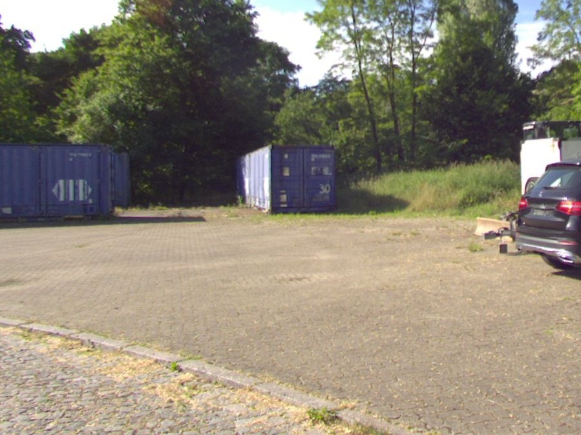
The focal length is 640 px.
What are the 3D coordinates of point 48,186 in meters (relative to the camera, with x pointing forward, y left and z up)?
(23.52, 7.98, 1.08)

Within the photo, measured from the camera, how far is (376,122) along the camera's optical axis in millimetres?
37608

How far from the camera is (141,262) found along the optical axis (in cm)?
1254

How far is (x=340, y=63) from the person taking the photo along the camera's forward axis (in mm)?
40132

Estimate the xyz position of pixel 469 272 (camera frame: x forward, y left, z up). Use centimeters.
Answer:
(888, -251, -76)

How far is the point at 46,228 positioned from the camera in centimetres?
2047

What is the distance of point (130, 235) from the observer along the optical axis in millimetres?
17300

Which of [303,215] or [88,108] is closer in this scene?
[303,215]

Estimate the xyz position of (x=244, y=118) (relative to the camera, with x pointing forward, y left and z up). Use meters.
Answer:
(40.49, 2.72, 5.95)

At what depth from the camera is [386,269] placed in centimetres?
986

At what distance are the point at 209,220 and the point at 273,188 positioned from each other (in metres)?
3.43

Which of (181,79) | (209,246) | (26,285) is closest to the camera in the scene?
(26,285)

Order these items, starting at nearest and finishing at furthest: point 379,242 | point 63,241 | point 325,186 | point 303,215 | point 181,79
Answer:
1. point 379,242
2. point 63,241
3. point 303,215
4. point 325,186
5. point 181,79

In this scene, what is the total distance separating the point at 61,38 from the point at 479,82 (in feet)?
162

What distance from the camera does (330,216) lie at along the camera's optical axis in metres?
22.0

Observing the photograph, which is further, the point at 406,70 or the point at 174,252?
the point at 406,70

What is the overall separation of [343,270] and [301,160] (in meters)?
14.6

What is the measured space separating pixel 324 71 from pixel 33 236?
25.1 m

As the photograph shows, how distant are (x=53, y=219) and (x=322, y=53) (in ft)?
74.3

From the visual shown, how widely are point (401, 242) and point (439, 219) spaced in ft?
20.1

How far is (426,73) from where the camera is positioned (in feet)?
117

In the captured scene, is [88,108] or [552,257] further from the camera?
[88,108]

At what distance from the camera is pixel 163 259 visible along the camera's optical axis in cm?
1279
